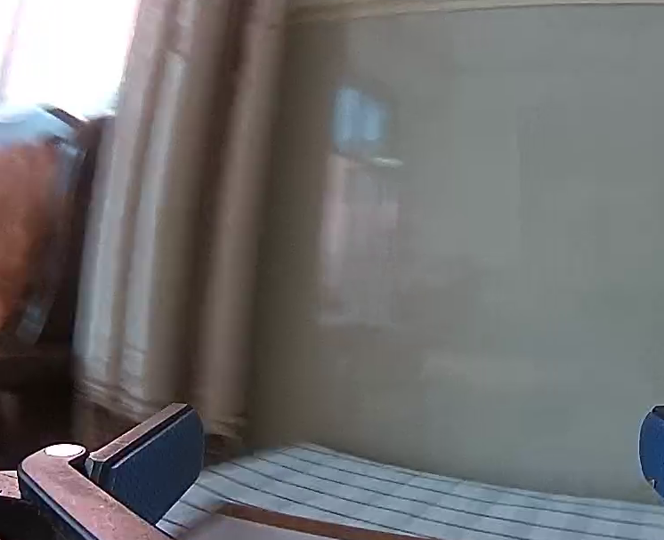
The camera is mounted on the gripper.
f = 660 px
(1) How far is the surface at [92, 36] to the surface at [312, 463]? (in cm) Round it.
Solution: about 100 cm
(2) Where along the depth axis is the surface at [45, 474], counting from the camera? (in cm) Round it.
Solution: about 9 cm
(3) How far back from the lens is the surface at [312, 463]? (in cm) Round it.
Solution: about 66 cm
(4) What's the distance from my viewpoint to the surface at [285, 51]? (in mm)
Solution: about 871 mm
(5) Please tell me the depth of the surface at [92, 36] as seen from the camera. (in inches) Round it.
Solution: about 49 in
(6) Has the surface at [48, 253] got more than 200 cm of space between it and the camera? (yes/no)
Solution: no
